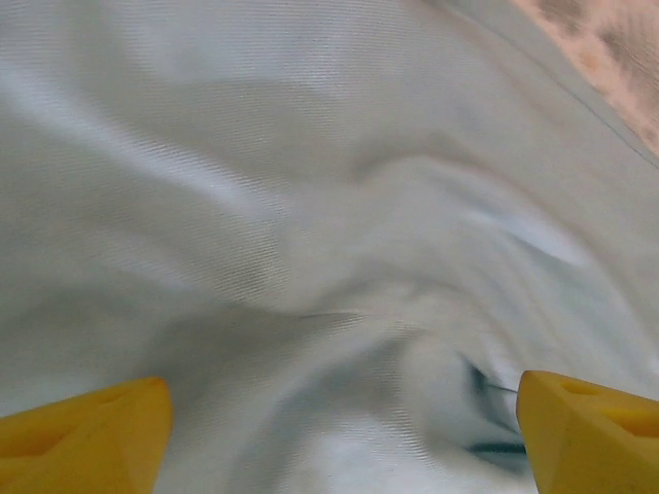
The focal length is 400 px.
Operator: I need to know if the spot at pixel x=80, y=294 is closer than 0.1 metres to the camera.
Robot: no
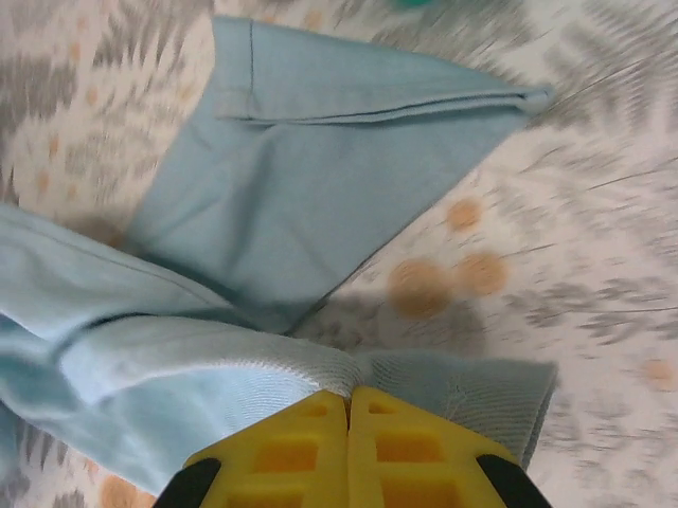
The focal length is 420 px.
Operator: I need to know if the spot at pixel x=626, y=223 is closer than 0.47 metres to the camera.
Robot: yes
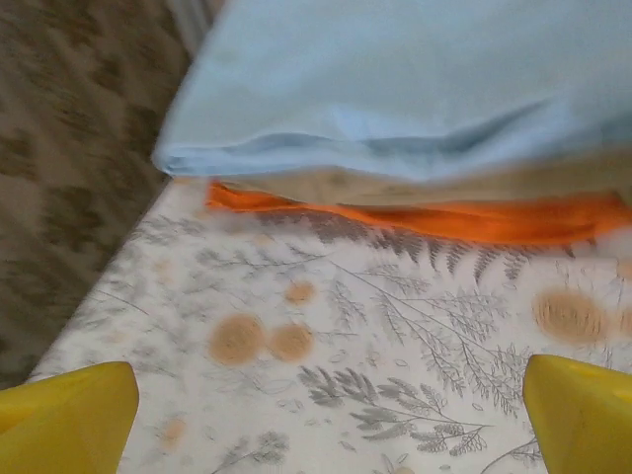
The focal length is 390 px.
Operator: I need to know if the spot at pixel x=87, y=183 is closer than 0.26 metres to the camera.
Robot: no
